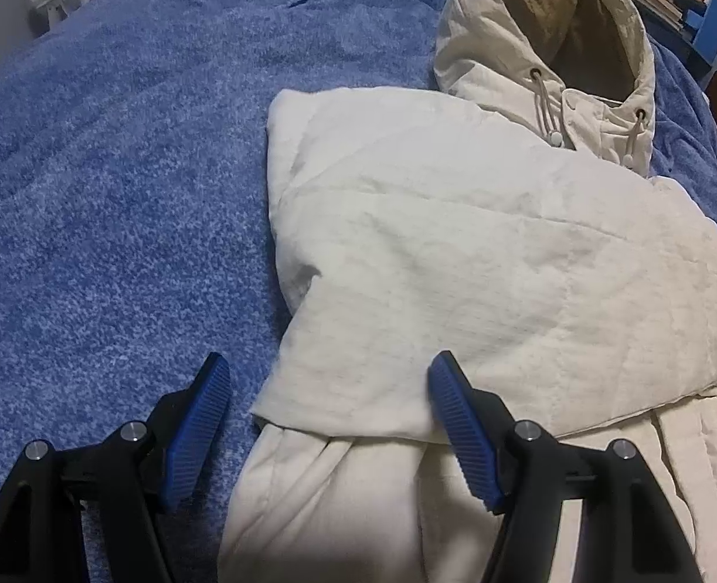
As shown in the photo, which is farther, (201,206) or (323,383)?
(201,206)

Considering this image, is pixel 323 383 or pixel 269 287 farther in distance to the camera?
pixel 269 287

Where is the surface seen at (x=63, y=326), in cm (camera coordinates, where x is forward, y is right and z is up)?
(12.2, -13.1, -1.8)

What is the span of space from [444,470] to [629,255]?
134 millimetres

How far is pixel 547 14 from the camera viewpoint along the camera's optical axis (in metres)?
0.28

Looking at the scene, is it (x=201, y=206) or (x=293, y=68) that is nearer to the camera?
(x=201, y=206)

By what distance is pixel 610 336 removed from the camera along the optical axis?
0.13 meters

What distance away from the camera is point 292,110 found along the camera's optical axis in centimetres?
20.9

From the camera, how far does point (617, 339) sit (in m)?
0.13

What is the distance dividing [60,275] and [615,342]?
26.6 cm

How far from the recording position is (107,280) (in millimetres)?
144

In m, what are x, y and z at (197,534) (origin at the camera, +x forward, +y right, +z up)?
(0.093, -0.052, -0.083)

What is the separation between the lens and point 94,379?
111 mm

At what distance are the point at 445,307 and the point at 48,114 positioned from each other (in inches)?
13.12

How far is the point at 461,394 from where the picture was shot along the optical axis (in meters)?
0.10

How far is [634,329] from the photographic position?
133 millimetres

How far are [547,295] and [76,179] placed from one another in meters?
0.27

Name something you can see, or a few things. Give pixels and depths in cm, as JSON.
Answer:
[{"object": "cream hooded jacket", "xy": [482, 250], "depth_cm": 13.7}, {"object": "blue blanket", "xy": [72, 179], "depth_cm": 16.9}]
